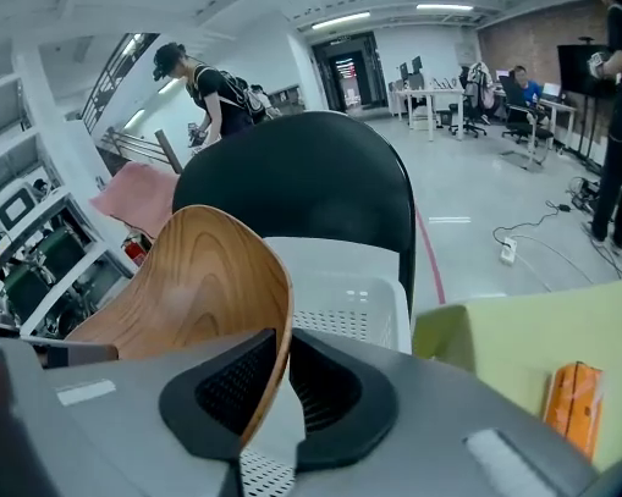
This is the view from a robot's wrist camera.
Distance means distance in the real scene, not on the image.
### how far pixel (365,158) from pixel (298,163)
My estimate is 88 millimetres.

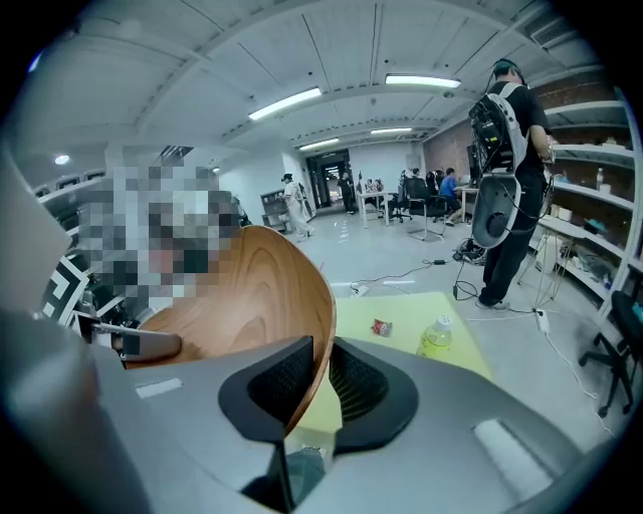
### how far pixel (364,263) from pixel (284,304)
My estimate is 1771 millimetres.

